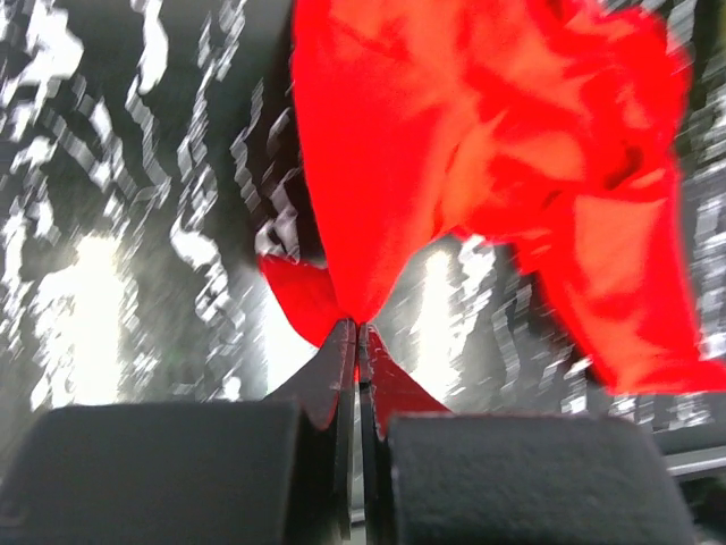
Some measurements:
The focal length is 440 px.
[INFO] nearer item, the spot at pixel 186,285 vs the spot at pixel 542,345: The spot at pixel 186,285.
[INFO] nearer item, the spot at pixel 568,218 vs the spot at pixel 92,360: The spot at pixel 92,360.
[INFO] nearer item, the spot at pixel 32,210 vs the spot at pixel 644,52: The spot at pixel 32,210.
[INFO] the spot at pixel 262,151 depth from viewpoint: 0.299 metres.
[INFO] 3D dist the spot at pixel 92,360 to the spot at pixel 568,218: 0.357 metres.
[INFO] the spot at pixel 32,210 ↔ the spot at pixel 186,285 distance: 0.096 metres.
